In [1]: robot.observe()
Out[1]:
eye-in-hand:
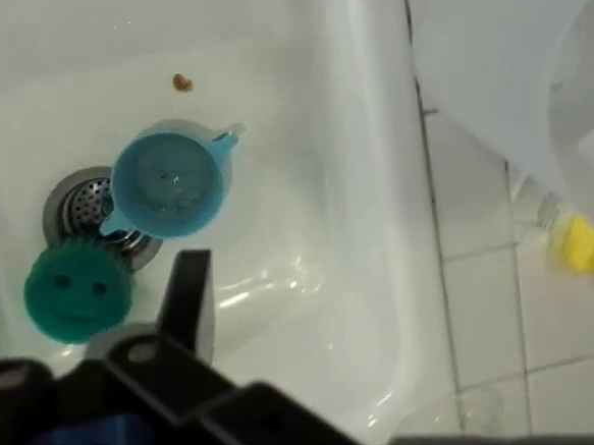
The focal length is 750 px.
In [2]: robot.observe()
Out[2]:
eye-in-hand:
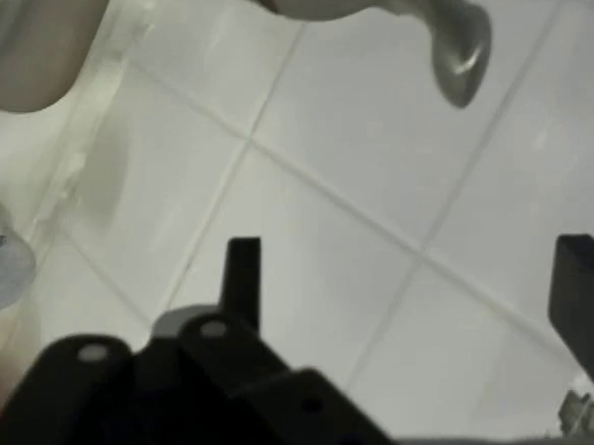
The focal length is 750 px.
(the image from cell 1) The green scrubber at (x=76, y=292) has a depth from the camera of 27 inches.
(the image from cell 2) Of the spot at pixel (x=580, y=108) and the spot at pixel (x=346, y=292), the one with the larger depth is the spot at pixel (x=346, y=292).
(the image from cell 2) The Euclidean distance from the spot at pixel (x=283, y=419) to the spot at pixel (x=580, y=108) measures 8 inches.
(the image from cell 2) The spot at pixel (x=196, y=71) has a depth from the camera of 15 inches.
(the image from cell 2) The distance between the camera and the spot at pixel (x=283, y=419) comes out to 4 inches.
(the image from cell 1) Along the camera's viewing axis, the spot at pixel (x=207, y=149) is 25 inches out.
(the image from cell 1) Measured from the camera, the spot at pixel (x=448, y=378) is 22 inches away.
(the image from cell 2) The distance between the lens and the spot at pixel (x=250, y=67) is 14 inches.
